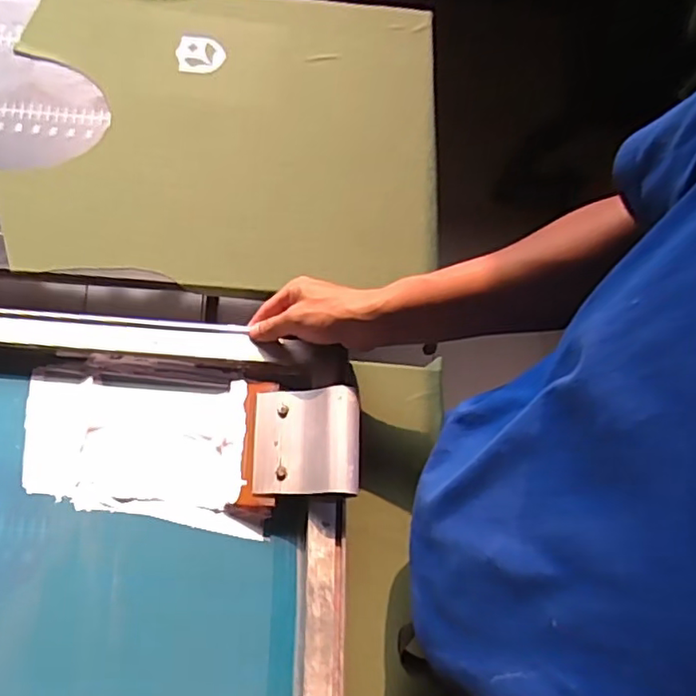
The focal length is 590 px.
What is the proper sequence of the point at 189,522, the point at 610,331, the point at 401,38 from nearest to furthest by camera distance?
1. the point at 610,331
2. the point at 189,522
3. the point at 401,38

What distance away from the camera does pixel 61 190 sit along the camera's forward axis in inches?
26.02

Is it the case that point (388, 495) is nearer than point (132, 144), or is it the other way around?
point (388, 495)

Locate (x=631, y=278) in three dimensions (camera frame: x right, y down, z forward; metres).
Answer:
(0.143, -0.032, 0.362)

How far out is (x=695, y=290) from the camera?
30.8 cm

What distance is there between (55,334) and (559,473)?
457 millimetres

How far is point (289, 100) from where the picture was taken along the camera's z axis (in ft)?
2.568

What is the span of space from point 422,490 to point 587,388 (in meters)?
0.196

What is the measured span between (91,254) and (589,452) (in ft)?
1.683

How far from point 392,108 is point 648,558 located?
0.645m

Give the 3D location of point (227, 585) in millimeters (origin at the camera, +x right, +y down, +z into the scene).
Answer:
(-115, 225, 524)

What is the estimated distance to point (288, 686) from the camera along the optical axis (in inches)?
19.51

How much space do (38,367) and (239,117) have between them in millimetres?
398

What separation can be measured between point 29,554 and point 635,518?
0.477 meters

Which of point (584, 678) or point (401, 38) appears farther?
point (401, 38)

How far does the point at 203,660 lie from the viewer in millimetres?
491

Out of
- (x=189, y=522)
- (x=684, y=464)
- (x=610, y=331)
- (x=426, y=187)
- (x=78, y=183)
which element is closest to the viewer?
(x=684, y=464)

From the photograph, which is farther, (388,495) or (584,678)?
(388,495)

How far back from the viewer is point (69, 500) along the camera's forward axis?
512 millimetres

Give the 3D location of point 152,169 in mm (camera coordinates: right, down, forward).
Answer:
(-236, -205, 705)

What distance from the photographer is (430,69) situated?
829 mm

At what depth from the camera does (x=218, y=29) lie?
79.4 cm

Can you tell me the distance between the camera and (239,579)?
528 millimetres
